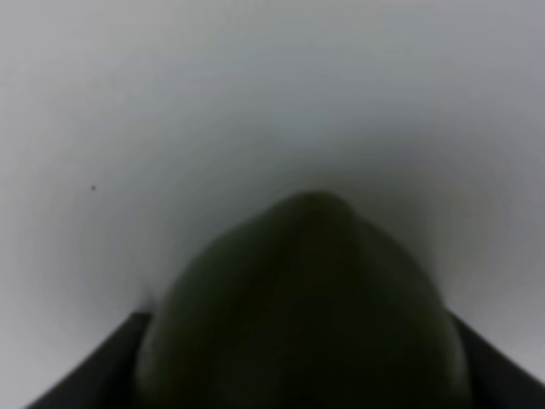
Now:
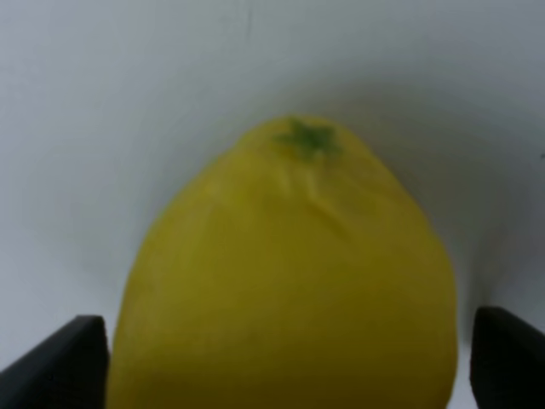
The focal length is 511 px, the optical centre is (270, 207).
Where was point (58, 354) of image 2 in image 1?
on the gripper
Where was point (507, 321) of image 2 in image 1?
on the gripper
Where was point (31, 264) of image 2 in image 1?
out of view
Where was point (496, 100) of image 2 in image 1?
out of view
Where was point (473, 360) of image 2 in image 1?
on the gripper
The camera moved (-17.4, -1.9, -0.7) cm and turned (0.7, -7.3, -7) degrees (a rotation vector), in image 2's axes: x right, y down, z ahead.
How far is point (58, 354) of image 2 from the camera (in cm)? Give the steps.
Match in image 1: it moves with the camera, so can't triangulate
Depth by eye ≈ 9.7 cm
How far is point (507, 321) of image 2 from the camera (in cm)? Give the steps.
Match in image 1: it moves with the camera, so can't triangulate
Depth by eye ≈ 10.6 cm
